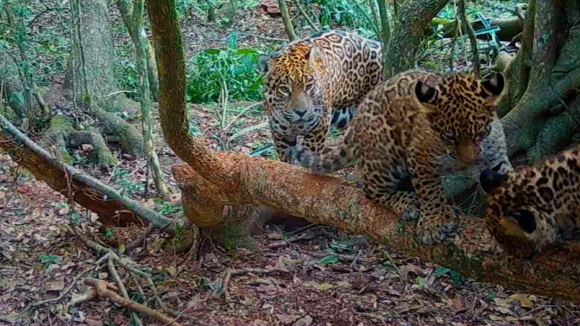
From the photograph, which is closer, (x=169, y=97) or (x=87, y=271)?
(x=169, y=97)

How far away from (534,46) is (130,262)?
13.9 ft

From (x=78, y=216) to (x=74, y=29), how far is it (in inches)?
97.2

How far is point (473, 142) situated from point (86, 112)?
8.02m

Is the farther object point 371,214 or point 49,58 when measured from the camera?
point 49,58

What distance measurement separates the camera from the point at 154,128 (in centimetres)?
1121

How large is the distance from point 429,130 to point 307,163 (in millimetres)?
1143

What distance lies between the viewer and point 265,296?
6993mm

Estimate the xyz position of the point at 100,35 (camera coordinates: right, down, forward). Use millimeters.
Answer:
(-3052, -2055, 12193)

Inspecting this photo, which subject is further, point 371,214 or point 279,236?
point 279,236

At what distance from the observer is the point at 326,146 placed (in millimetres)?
7931

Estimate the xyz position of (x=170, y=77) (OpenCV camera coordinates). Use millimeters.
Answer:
(-795, -572, 5071)

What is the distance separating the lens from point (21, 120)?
11.5 m

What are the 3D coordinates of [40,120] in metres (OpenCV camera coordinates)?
(-3.77, -0.65, 11.45)

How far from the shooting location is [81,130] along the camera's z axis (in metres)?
10.8

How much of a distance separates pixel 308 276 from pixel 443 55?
6.09 meters

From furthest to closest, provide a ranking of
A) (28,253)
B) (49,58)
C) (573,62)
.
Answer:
(49,58), (28,253), (573,62)

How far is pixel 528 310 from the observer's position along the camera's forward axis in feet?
22.1

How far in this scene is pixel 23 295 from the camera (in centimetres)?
706

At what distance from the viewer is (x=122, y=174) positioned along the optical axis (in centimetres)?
1033

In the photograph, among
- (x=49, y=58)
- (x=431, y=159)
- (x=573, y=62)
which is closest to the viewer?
(x=431, y=159)

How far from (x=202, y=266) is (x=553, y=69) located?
371 centimetres

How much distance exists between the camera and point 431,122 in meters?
5.05
